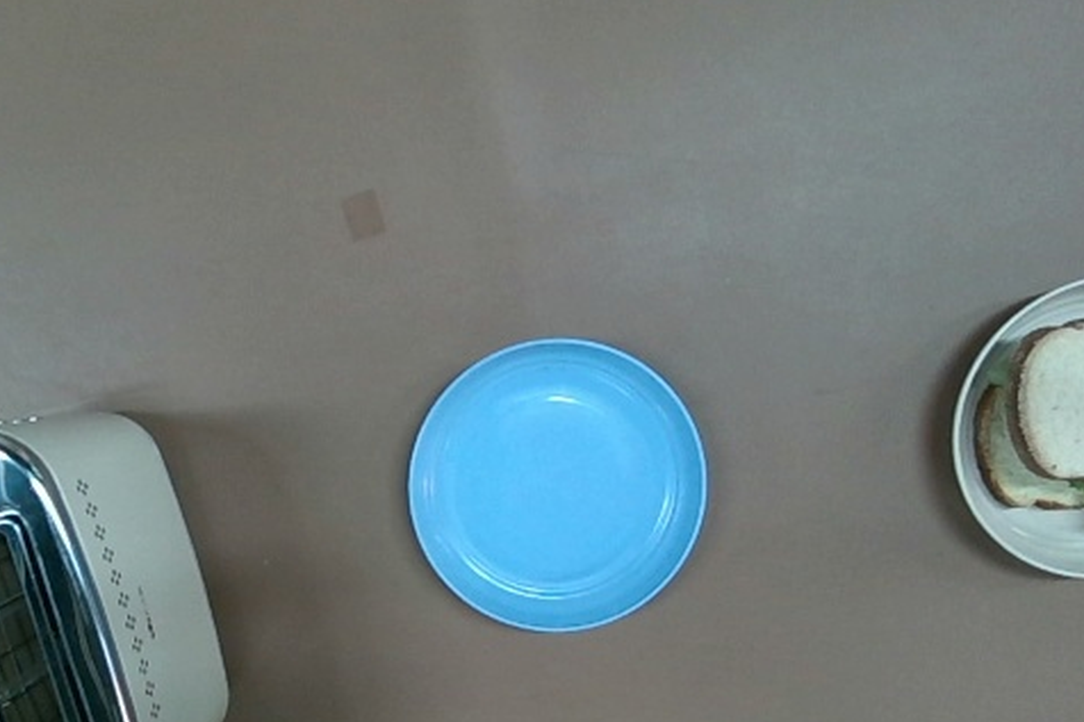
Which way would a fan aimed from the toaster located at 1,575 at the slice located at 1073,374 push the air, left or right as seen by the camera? right
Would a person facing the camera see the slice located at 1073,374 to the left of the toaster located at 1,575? yes
